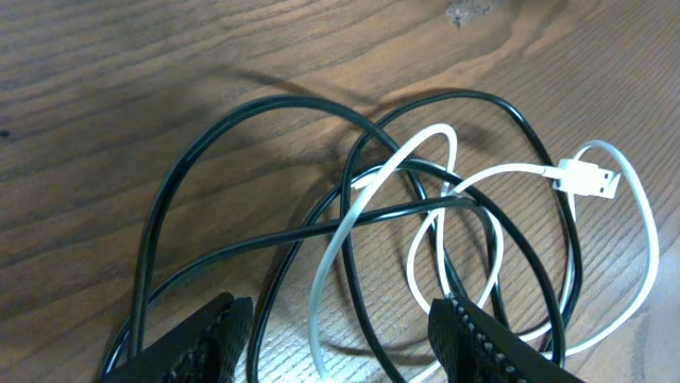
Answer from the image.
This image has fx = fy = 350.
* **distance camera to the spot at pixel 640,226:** 23 centimeters.
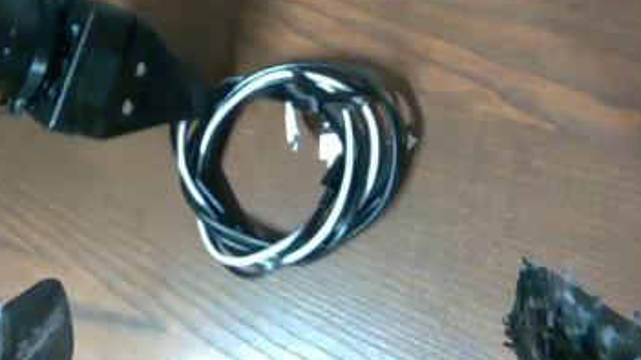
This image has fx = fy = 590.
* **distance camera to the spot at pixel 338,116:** 32 centimeters.
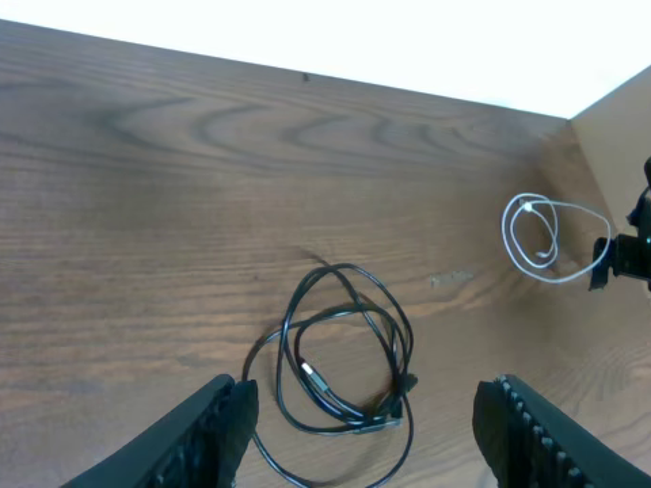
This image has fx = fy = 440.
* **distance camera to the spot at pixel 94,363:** 37 centimeters.
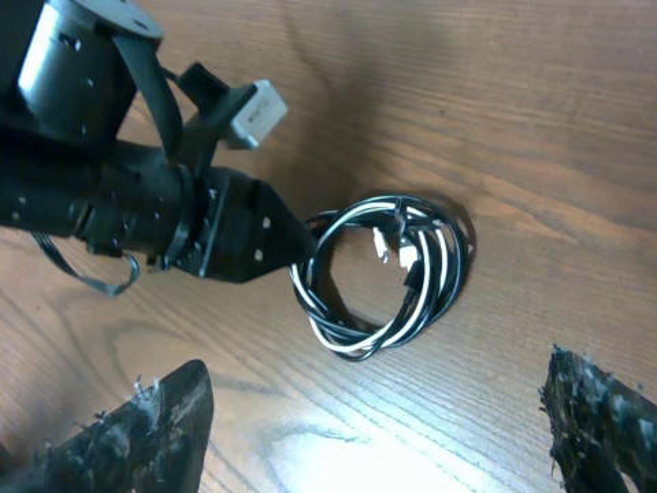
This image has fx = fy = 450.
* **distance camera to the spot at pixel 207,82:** 29 centimeters.
